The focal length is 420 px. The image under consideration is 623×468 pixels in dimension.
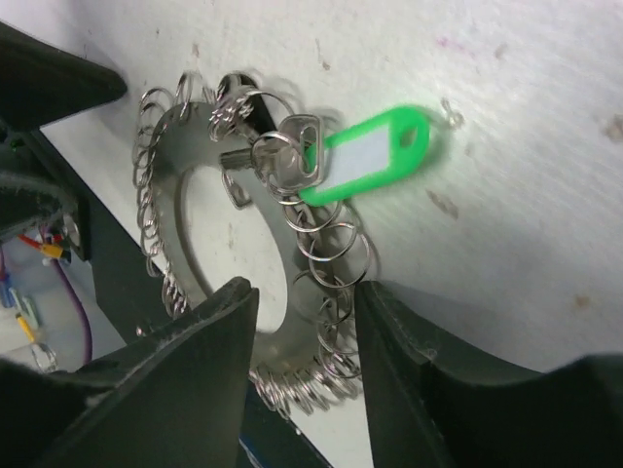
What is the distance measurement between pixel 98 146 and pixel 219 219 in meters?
0.134

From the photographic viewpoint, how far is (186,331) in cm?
9.2

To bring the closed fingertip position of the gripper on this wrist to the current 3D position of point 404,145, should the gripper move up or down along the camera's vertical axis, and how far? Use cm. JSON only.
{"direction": "up", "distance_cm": 4.2}

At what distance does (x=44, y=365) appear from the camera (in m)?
0.738

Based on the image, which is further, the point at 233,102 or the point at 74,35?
the point at 74,35

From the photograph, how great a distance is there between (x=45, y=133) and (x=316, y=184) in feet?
1.050

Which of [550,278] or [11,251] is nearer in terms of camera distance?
[550,278]

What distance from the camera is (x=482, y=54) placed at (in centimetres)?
10.0

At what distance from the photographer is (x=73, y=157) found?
0.324m

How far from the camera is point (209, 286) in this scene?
0.236 metres

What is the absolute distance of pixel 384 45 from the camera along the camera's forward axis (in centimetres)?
11.7

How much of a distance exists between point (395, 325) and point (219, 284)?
14.9 centimetres

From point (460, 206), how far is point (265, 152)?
0.069 meters

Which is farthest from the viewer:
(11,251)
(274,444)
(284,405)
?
(11,251)

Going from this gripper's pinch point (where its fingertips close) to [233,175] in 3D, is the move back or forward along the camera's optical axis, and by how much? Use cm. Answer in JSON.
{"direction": "forward", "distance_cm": 3.0}

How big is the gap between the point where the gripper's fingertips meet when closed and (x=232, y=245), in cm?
6.7

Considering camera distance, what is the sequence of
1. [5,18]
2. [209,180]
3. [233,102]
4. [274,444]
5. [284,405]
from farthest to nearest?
[5,18] > [274,444] > [284,405] > [209,180] > [233,102]

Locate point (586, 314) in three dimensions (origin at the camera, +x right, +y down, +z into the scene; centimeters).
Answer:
(6.8, 2.0, 10.3)

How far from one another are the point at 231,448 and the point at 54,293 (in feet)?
1.733

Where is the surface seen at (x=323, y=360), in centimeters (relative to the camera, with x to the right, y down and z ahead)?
(0.5, 5.3, 17.9)

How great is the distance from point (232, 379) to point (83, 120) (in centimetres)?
25.7

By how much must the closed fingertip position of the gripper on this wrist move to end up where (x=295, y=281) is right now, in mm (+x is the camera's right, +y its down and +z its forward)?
(-4, 1, 24)

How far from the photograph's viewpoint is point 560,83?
9.1 centimetres

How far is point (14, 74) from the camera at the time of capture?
0.700ft

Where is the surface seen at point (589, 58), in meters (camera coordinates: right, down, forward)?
(0.057, -0.036, 0.086)

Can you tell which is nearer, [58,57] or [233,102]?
[233,102]

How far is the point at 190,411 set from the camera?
0.069m
